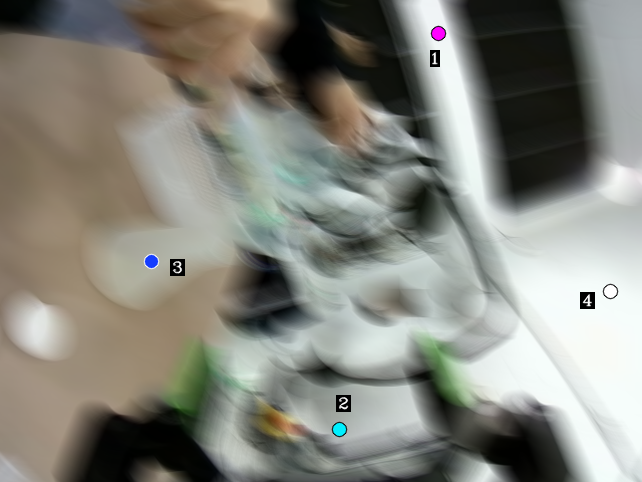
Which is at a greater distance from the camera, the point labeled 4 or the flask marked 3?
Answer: The point labeled 4.
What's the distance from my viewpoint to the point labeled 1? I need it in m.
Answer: Approx. 3.69 m.
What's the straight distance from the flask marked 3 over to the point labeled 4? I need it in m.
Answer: Approx. 3.85 m.
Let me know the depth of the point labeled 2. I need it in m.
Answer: Approx. 2.77 m.
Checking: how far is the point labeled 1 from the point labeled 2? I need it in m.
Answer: Approx. 4.39 m.
